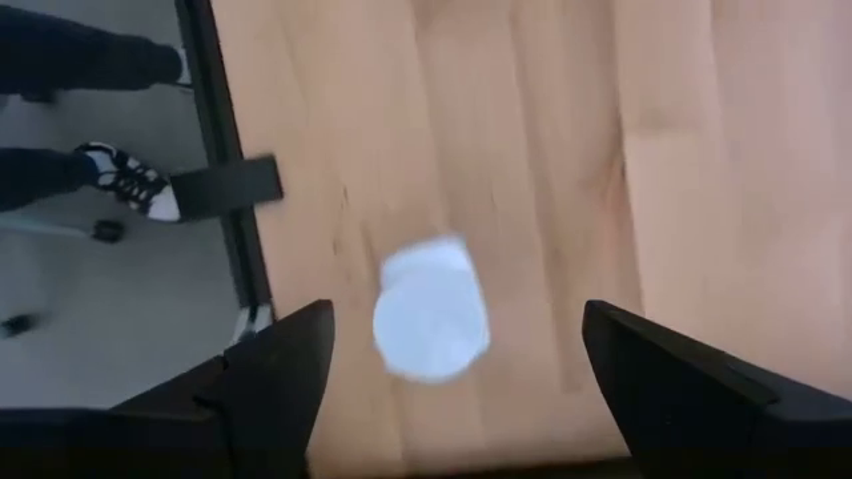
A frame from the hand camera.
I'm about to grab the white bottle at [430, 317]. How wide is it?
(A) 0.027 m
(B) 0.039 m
B
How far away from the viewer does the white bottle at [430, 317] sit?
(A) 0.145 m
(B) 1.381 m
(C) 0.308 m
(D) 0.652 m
A
